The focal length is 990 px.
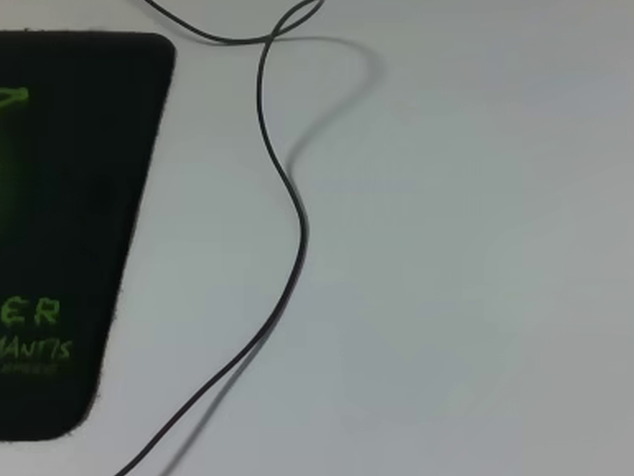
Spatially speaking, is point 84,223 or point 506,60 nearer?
point 84,223

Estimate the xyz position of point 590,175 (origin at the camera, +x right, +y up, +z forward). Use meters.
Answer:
(0.130, 0.030, 0.475)

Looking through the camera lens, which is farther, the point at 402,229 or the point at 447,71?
the point at 447,71

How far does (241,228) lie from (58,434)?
4.96 inches

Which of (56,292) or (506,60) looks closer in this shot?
(56,292)

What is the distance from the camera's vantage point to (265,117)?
1.681 ft

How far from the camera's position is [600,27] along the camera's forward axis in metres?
0.540

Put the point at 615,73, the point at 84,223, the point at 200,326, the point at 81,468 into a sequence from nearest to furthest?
the point at 81,468, the point at 200,326, the point at 84,223, the point at 615,73

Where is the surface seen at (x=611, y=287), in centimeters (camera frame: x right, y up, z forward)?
(12.8, -2.1, 43.4)

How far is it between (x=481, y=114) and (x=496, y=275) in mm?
102

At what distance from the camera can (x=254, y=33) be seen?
0.555 meters

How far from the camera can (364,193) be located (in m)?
0.476

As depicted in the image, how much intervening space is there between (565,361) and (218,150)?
0.200 meters

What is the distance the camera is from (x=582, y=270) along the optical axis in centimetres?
44.0

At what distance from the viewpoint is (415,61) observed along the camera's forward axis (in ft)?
1.747

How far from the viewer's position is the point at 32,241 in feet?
1.529

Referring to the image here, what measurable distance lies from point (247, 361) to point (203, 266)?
0.186 feet

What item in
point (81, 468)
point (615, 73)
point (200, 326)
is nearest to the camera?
point (81, 468)

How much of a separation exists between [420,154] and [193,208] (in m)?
0.115

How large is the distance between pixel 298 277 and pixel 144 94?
0.149m

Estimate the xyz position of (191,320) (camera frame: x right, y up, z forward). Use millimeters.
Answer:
(-55, -36, 436)

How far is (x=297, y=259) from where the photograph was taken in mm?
454

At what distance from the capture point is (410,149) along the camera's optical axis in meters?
0.493
